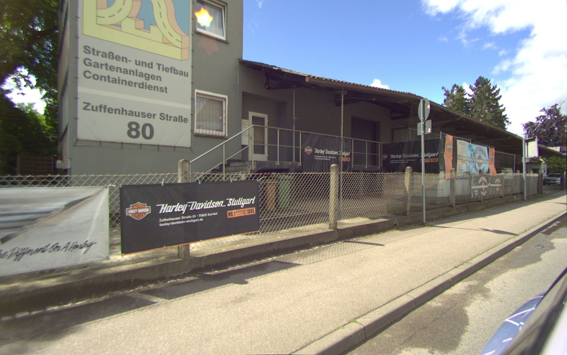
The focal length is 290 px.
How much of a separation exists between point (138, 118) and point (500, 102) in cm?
9031

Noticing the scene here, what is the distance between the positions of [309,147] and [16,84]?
12.2m

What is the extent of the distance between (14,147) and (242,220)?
10.7 m

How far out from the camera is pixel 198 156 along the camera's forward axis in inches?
375

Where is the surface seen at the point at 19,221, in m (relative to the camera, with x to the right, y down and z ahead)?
(-2.49, 0.43, 2.80)

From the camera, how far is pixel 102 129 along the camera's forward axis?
7826 millimetres

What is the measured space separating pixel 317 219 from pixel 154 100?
581cm

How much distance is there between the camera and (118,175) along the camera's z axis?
8.07m

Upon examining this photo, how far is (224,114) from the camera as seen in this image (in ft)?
33.7

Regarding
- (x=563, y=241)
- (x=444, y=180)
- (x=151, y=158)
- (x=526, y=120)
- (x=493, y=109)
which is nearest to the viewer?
(x=563, y=241)

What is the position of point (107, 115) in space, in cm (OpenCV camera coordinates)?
(-465, -152, 789)

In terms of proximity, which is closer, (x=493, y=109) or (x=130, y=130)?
(x=130, y=130)

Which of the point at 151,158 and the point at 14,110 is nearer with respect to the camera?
the point at 151,158

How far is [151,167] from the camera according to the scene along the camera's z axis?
8.59 metres

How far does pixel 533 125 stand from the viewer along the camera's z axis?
66.9m

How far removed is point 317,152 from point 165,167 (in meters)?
5.22

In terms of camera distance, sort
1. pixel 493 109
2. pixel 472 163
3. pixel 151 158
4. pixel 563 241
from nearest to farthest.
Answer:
pixel 563 241 < pixel 151 158 < pixel 472 163 < pixel 493 109

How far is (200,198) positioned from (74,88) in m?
5.87

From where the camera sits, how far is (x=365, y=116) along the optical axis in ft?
51.5

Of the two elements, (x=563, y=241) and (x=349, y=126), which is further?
(x=349, y=126)

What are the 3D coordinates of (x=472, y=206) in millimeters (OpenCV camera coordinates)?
(7073, 1146, 10750)

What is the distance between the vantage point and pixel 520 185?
50.9ft

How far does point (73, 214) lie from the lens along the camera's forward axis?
10.3 feet
